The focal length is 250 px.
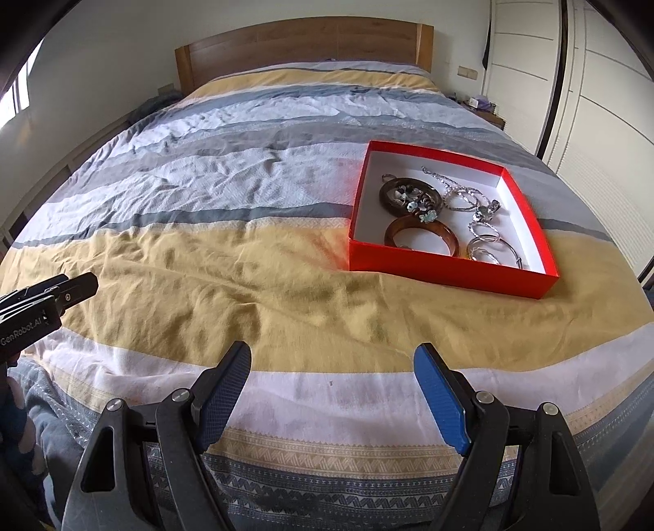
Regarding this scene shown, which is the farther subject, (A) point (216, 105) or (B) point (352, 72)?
(B) point (352, 72)

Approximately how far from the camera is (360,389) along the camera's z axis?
0.14m

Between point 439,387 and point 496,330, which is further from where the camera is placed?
point 496,330

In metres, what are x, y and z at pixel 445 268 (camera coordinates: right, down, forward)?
(0.090, -0.008, 0.187)

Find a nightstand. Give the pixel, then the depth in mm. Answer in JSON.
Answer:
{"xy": [487, 110], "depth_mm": 1250}

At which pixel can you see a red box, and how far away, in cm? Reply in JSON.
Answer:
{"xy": [450, 270], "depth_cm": 18.6}

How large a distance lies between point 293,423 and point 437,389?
0.286 ft

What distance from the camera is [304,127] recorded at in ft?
1.53

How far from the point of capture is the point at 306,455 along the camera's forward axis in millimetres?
113

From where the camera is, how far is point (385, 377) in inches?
5.83

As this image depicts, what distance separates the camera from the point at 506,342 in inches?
6.34

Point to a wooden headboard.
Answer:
(303, 45)

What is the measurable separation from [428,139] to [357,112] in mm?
255

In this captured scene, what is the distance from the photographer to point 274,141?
0.41m

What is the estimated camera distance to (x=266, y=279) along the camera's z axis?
8.08 inches

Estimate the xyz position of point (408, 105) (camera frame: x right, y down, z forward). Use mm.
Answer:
(256, -582, 676)

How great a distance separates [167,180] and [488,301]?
48.9cm

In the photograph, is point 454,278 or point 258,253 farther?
point 258,253

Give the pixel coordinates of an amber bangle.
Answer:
[425,237]

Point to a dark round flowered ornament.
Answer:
(411,198)

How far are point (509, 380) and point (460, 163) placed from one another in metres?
0.29

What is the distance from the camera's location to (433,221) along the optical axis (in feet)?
0.78

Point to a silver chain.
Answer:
(442,174)
